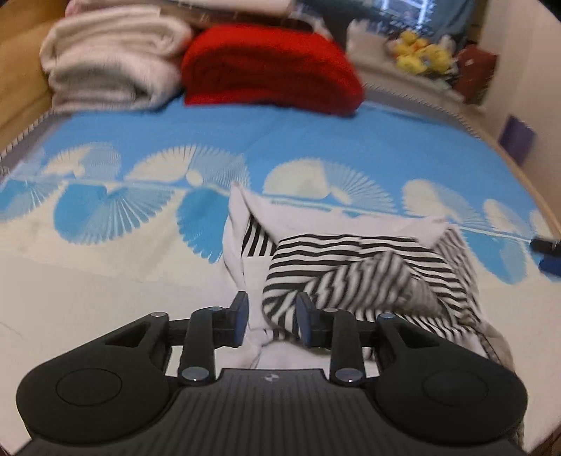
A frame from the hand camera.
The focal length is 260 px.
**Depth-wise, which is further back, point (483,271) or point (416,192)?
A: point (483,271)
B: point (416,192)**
B

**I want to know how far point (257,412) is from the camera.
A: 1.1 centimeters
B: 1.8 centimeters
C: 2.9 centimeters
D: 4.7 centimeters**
D

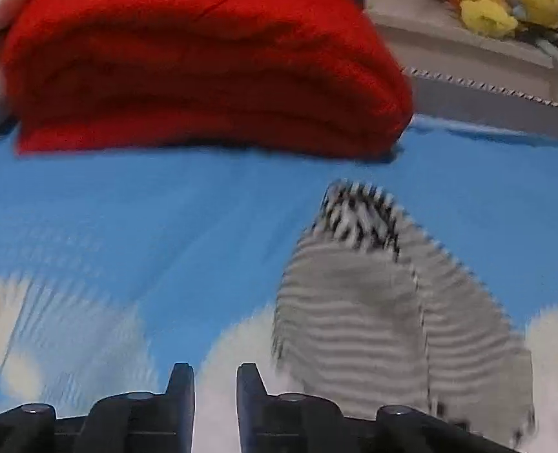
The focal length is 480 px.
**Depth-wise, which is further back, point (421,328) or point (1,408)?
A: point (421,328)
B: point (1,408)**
A

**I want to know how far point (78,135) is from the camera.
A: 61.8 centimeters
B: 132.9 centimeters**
A

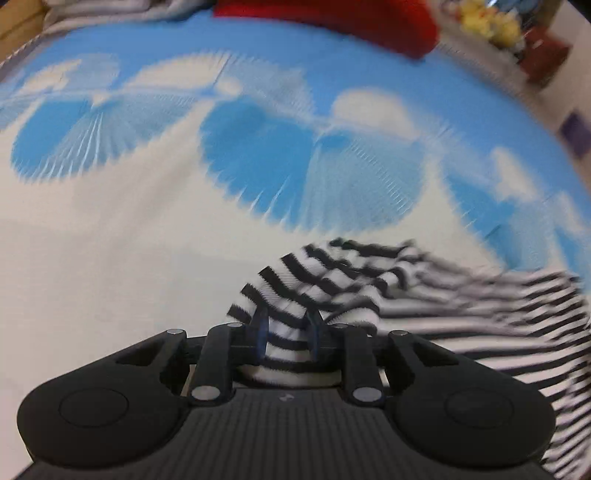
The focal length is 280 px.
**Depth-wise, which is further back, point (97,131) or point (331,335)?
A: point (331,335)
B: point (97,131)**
B

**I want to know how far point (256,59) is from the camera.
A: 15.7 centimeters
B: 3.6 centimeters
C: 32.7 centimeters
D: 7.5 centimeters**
C

